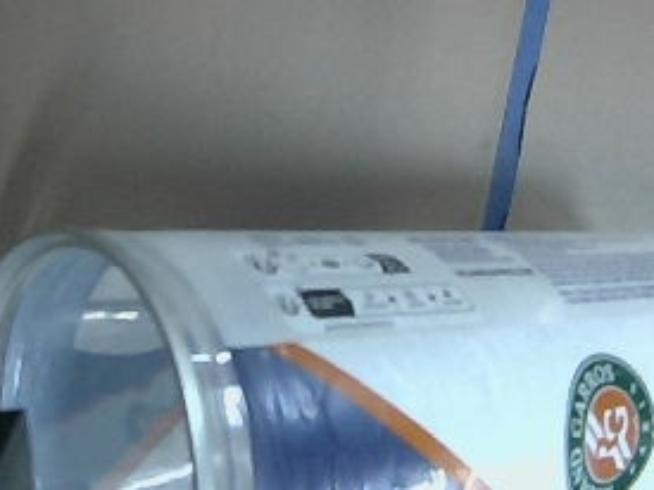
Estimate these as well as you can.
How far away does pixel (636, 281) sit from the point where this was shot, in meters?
I'd say 0.246 meters.

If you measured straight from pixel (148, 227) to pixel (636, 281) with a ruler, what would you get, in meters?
Best guess: 0.106 meters.

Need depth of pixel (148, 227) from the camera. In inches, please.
8.8 inches.

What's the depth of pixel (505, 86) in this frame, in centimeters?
Roughly 28.8 centimeters from the viewpoint.

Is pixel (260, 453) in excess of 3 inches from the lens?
Yep

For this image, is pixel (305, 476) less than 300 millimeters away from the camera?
Yep

